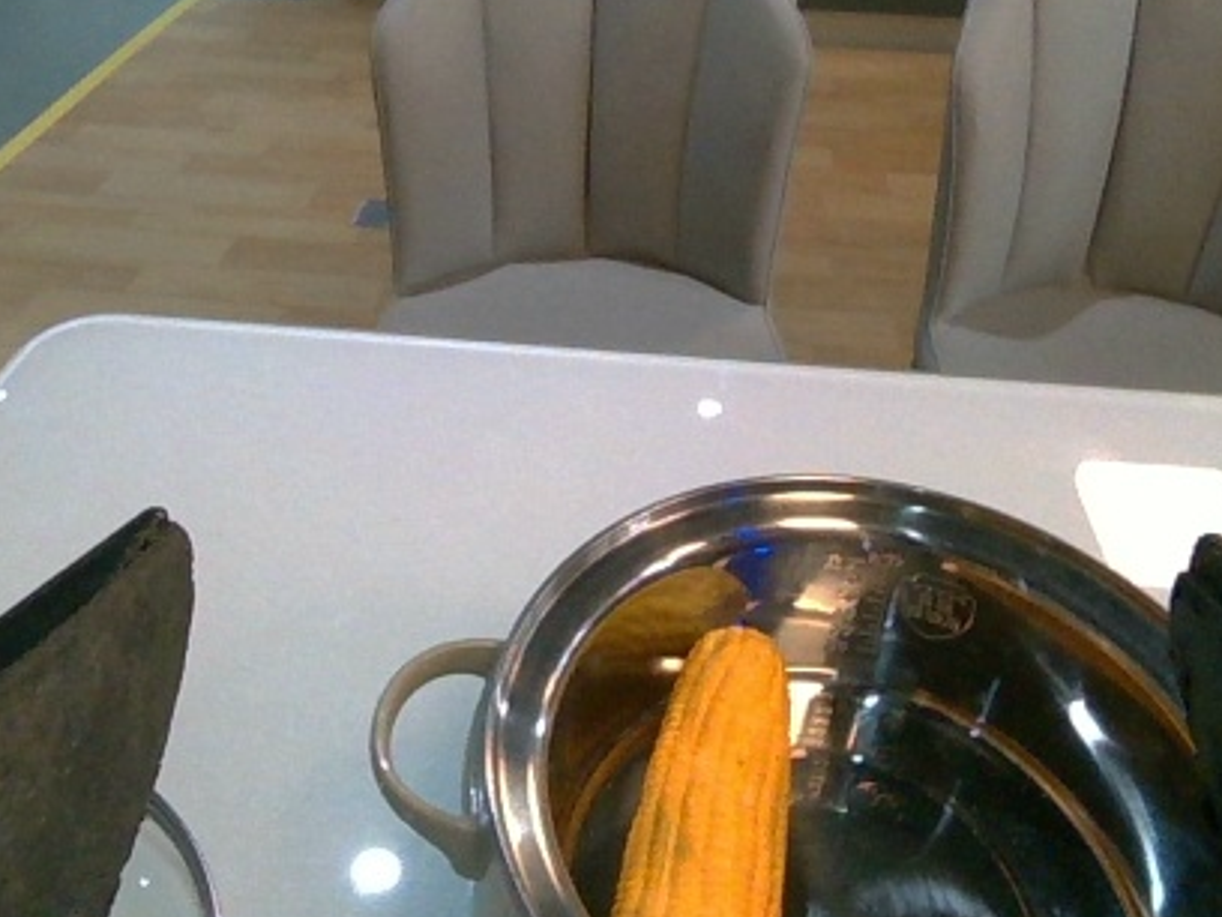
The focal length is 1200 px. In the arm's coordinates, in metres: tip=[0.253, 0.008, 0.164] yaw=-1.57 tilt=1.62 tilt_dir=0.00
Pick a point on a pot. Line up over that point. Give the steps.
Pot: pixel (510, 714)
Going straight down, the gripper lands: below the picture
Error right in the picture ~ -0.019 m
Error up in the picture ~ 0.190 m
Picture right, in the arm's axes = (cos(yaw), sin(yaw)) = (cos(-1.57), sin(-1.57)) = (0.001, -1.000)
Picture up, in the arm's axes = (-sin(yaw), cos(yaw)) = (1.000, 0.001)
Move = error right * picture right + error up * picture up = -0.019 * (0.001, -1.000) + 0.190 * (1.000, 0.001) = (0.190, 0.019) m
New position = tip + move = (0.253, 0.008) + (0.190, 0.019) = (0.443, 0.027) m
Distance to move = sqrt(0.190**2 + 0.019**2) = 0.191 m
Lined up to begin with (within 0.02 m)? 0.191 >= 0.02, so no
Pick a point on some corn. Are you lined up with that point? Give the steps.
Corn: pixel (705, 831)
Going straight down, the gripper lands: below the picture
Error right in the picture ~ 0.040 m
Error up in the picture ~ 0.164 m
Picture right, in the arm's axes = (cos(yaw), sin(yaw)) = (cos(-1.57), sin(-1.57)) = (0.001, -1.000)
Picture up, in the arm's axes = (-sin(yaw), cos(yaw)) = (1.000, 0.001)
Move = error right * picture right + error up * picture up = 0.040 * (0.001, -1.000) + 0.164 * (1.000, 0.001) = (0.164, -0.040) m
New position = tip + move = (0.253, 0.008) + (0.164, -0.040) = (0.417, -0.032) m
Distance to move = sqrt(0.164**2 + (-0.040)**2) = 0.169 m
Lined up (within 0.02 m)? 0.169 >= 0.02, so no
